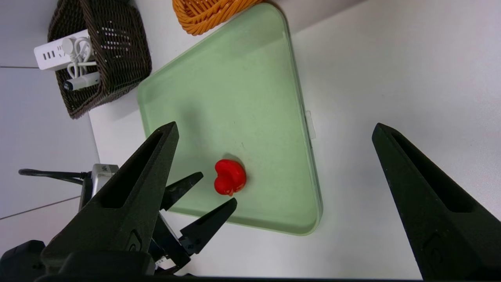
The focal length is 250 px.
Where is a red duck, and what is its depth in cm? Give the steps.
Location: (230, 177)
Opposite edges: (217, 176), (246, 178)
Apparent span = √((246 − 217)² + (178 − 176)²) = 29 px
Actual span ≈ 3.9 cm
Depth = focal length × actual span / apparent span = 250 × 3.9 / 29 = 33.6 cm
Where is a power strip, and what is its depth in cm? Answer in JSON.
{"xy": [54, 55], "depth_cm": 53.2}
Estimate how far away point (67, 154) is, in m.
0.777
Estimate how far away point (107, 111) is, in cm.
70.2
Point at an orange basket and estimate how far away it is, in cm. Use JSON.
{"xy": [207, 13], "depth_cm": 22.9}
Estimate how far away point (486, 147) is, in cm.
18.0
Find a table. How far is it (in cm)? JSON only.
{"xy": [391, 78], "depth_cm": 21.4}
